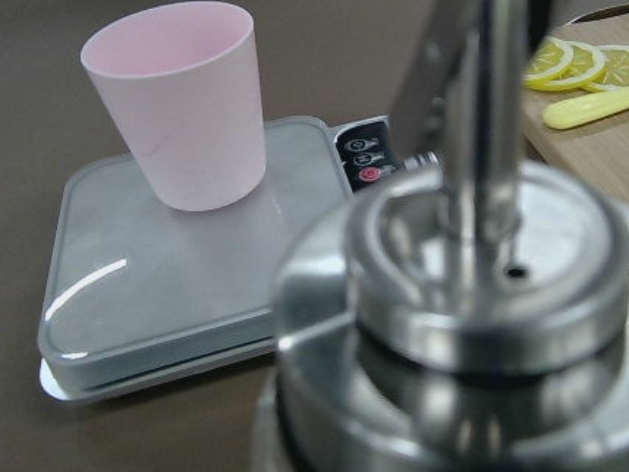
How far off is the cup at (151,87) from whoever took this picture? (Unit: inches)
about 10.9 in
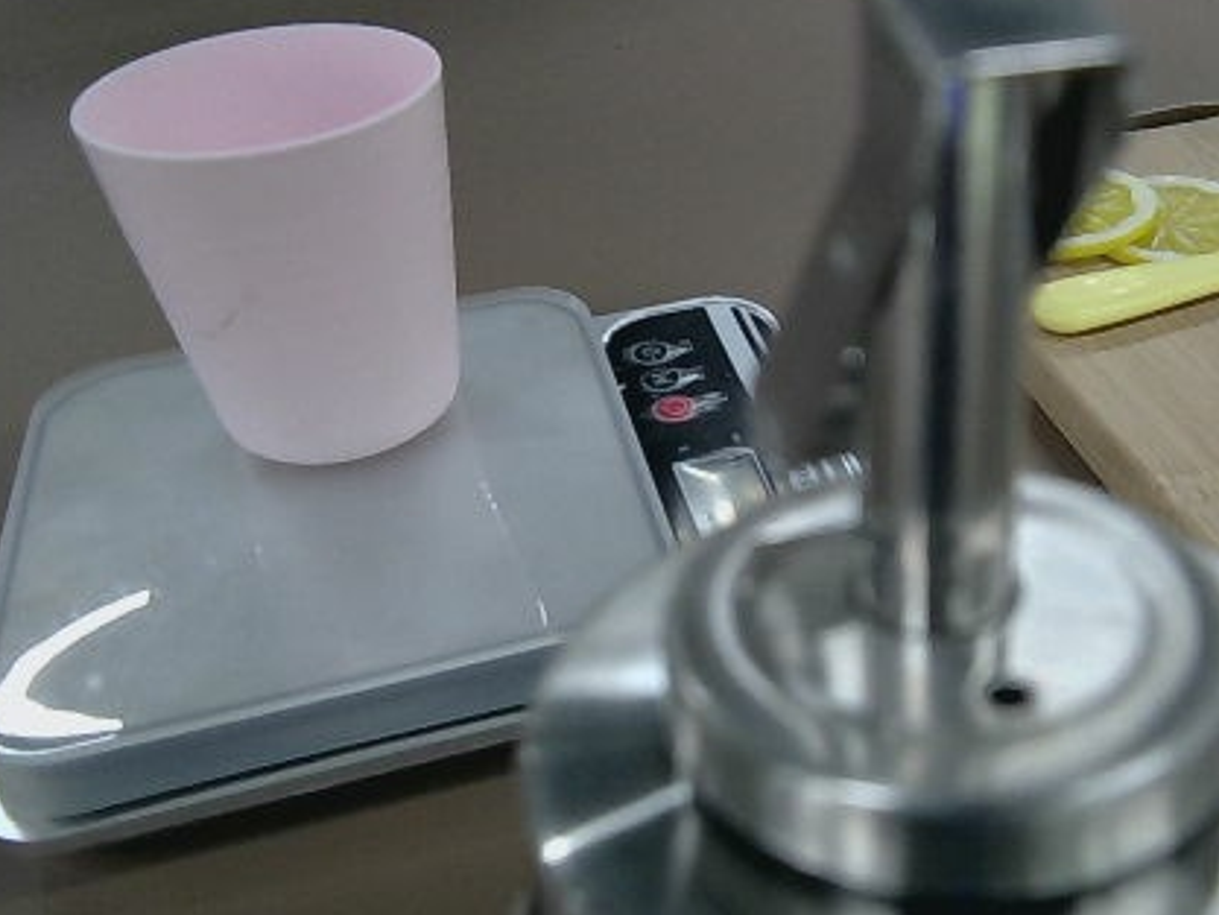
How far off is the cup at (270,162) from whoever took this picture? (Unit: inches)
about 10.2 in
